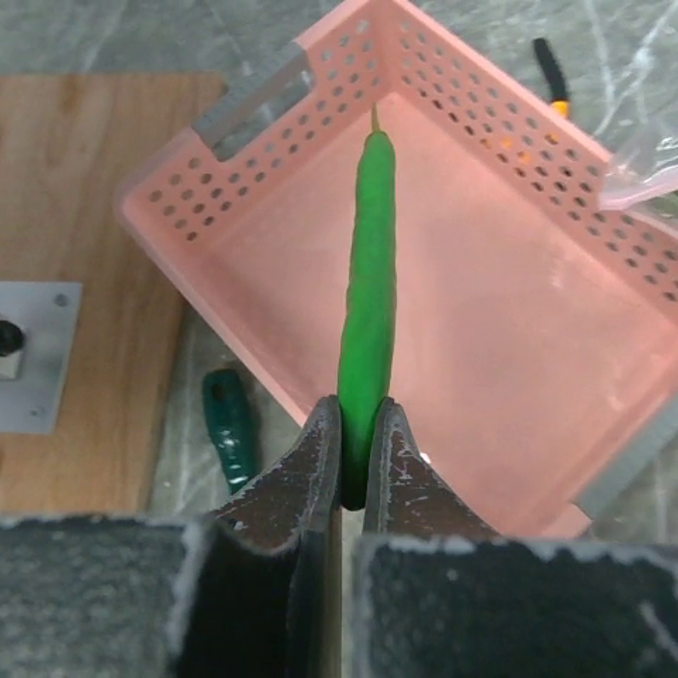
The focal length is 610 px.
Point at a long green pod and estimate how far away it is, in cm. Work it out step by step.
Position in the image: (367, 332)
Endpoints: (347, 307), (395, 312)
Span in pixels = √((395 − 347)² + (312 − 307)²) = 48 px
True span ≈ 1.3 cm
Distance = focal length × true span ÷ span in pixels = 610 × 1.3 ÷ 48 = 16.5 cm
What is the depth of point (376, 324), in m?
0.159
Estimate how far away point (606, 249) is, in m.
0.369
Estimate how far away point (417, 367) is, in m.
0.376
